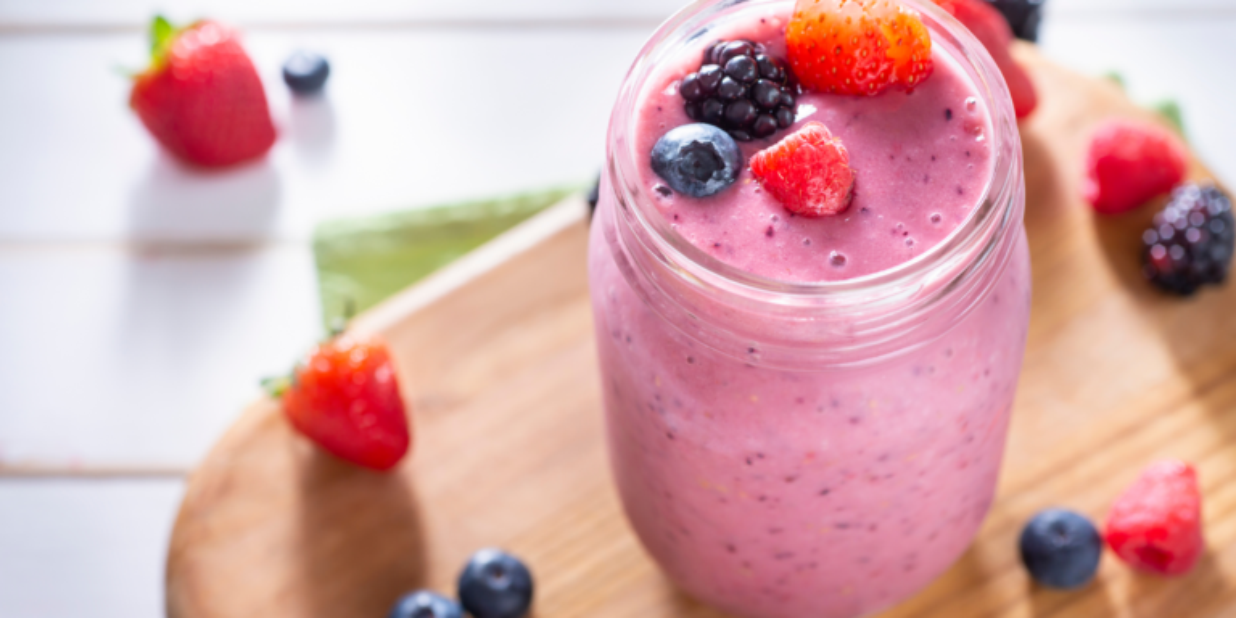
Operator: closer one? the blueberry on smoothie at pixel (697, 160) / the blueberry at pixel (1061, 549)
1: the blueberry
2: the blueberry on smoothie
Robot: 2
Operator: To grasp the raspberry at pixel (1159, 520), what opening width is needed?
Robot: 0.019m.
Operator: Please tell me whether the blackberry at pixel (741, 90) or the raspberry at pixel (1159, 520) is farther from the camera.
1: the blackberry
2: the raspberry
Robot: 2
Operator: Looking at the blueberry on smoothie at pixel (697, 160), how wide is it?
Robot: 0.015m.
